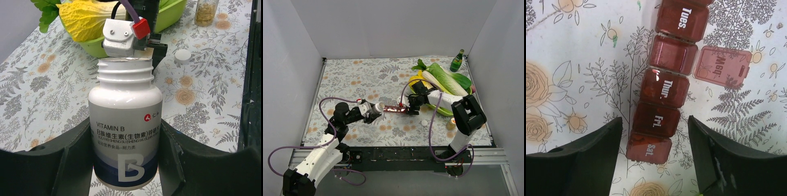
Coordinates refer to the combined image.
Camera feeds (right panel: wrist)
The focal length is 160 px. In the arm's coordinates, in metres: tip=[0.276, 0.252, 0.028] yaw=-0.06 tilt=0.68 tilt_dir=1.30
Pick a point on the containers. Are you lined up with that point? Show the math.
Containers: at (662, 88)
Spot straight below the gripper: (655, 120)
Error right in the picture ≈ 0.005 m
Error up in the picture ≈ 0.031 m
Picture right, in the arm's axes = (cos(yaw), sin(yaw)) = (cos(-0.06), sin(-0.06)) = (0.998, -0.060)
Picture up, in the arm's axes = (-sin(yaw), cos(yaw)) = (0.060, 0.998)
Move = error right × picture right + error up × picture up = 0.005 × (0.998, -0.060) + 0.031 × (0.060, 0.998) = (0.007, 0.031) m
Target = tip + move = (0.276, 0.252) + (0.007, 0.031) = (0.283, 0.283) m
Distance to move = √(0.007² + 0.031²) = 0.032 m
Lined up (within 0.02 m)? 0.032 ≥ 0.02, so no
